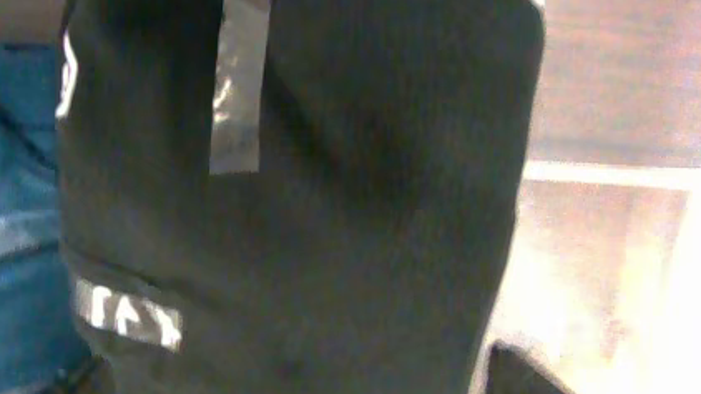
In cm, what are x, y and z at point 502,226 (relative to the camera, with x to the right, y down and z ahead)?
(3.4, 0.7, 12.7)

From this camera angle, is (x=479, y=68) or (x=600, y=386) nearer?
(x=479, y=68)

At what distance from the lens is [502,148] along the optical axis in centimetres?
12.6

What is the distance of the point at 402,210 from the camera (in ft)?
0.406

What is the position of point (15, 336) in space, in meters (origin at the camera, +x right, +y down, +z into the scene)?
(-0.109, 0.046, 0.163)

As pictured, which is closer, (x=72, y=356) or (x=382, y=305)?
(x=382, y=305)

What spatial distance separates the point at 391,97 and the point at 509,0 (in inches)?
1.32

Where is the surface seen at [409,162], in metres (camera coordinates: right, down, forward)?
(0.013, -0.008, 0.123)

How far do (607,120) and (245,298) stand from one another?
123 mm

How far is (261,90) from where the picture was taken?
12.4 centimetres

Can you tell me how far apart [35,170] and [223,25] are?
0.081 meters

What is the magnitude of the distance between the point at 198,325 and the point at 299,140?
54 millimetres

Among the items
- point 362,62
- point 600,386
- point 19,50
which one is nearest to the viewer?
point 362,62

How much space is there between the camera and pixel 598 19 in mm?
167

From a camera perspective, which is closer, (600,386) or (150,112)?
(150,112)

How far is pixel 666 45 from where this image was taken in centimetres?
16.7

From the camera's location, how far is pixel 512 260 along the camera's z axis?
0.195m

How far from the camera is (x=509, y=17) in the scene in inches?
4.85

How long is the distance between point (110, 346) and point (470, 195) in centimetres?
10.1

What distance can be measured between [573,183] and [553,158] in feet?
0.034

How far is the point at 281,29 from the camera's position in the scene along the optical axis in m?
0.124

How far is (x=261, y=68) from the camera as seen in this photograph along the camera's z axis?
124 mm

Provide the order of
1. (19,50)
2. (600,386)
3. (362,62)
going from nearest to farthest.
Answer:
1. (362,62)
2. (19,50)
3. (600,386)
